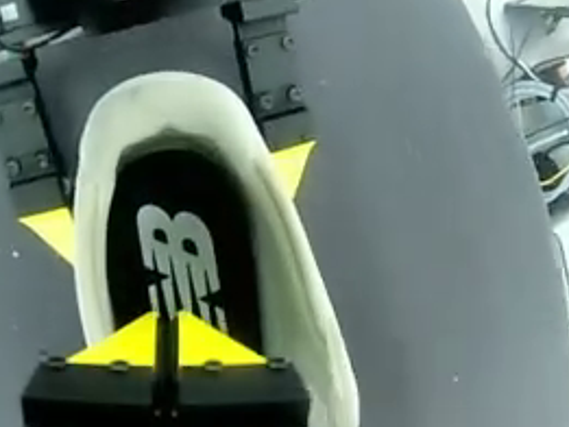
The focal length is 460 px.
(1) How much distance separates the camera from the spot at pixel [232, 3]? Give it in cm.
Solution: 14.8
(2) Please tell me the depth of the spot at pixel [367, 255] as seen from the camera. Give it in cm.
Solution: 24.2
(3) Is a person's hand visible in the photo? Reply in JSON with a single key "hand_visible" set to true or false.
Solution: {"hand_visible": false}
(4) Estimate the distance between the camera and the black insole at [188, 262]. Give it in cm.
Solution: 17.8
(5) What depth does the camera see the spot at pixel [517, 90] at? Give it in cm.
Solution: 91.9
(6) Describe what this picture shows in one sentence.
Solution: A pale shoe with a dark insole bearing a light logo sits on a dark gray surface, with black gripper parts and yellow pointed tips around it.
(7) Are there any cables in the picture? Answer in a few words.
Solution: Yes, at the right edge.
